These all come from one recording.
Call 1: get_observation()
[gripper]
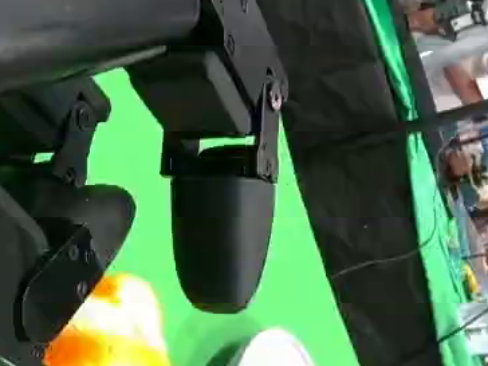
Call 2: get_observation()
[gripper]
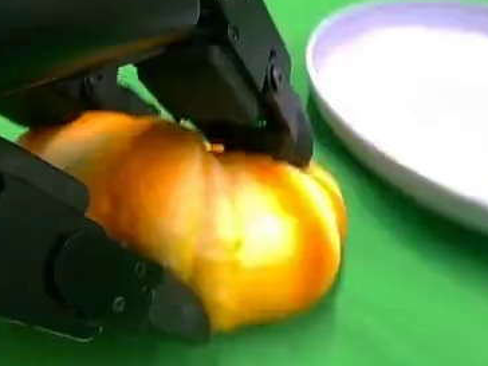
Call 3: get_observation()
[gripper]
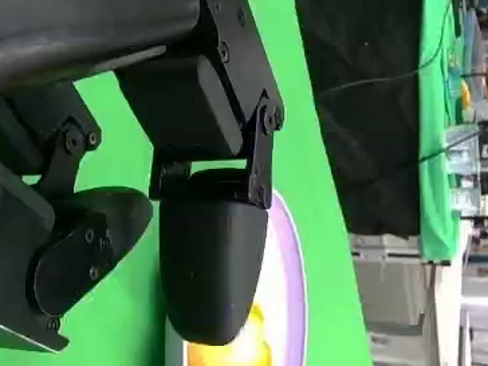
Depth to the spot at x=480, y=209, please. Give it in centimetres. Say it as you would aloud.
one hundred sixteen centimetres

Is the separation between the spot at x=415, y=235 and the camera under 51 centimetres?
nope

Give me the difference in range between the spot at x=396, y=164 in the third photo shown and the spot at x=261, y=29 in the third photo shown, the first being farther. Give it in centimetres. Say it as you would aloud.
sixty-two centimetres

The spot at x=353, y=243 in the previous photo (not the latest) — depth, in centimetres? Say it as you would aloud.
eighteen centimetres

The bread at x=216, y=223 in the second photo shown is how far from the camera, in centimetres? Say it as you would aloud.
thirteen centimetres

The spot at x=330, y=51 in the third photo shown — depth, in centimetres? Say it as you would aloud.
ninety-nine centimetres

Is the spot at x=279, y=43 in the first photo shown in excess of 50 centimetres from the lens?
yep

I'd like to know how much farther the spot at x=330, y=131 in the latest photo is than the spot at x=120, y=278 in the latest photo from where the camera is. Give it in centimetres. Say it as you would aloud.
eighty-two centimetres

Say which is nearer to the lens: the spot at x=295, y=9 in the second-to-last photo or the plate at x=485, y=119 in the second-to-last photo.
the plate at x=485, y=119 in the second-to-last photo

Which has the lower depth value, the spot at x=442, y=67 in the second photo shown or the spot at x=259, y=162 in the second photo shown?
the spot at x=259, y=162 in the second photo shown

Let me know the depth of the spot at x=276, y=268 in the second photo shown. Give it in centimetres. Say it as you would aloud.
thirteen centimetres

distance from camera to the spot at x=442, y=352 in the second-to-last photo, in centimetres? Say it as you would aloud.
fifteen centimetres

